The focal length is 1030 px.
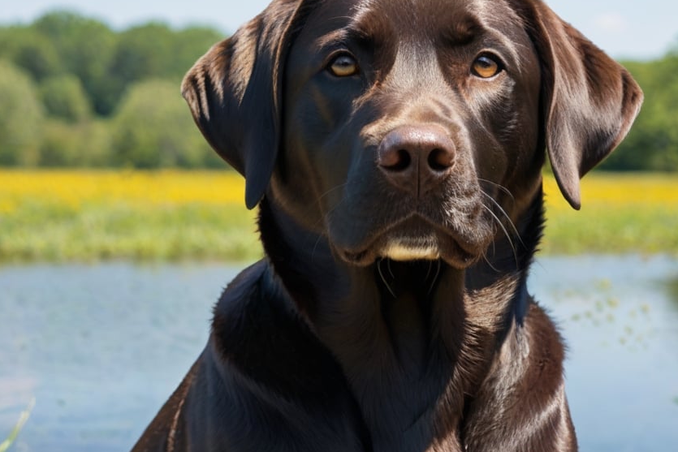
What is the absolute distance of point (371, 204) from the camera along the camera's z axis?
7.31ft

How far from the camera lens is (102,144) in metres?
39.9

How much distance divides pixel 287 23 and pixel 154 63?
48.6m

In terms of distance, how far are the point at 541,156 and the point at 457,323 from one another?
1.64 ft

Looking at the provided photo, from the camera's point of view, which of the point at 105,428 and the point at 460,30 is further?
the point at 105,428

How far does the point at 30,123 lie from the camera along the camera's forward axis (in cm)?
4127

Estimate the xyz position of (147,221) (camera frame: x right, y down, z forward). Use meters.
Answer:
(-2.96, -0.08, 16.01)

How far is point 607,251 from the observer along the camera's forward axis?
605 inches

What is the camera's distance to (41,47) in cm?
5237

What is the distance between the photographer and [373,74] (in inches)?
98.5

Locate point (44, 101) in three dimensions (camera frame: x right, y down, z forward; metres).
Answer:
(-13.48, -5.73, 47.56)

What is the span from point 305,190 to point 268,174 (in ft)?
0.34

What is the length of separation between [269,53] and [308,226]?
0.45 meters

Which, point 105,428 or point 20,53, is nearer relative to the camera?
point 105,428

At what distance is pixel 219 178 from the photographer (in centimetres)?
2475

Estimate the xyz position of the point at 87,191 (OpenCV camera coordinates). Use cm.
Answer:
(-464, -63, 1918)

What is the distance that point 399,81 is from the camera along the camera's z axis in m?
2.44

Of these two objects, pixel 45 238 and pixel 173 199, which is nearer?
pixel 45 238

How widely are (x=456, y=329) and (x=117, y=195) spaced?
17.0 meters

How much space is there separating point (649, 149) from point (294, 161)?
4287 cm

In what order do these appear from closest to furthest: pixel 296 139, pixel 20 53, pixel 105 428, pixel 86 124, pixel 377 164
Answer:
pixel 377 164 < pixel 296 139 < pixel 105 428 < pixel 86 124 < pixel 20 53

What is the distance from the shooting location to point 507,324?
105 inches

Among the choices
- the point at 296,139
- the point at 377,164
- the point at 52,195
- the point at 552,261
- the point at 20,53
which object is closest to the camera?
the point at 377,164
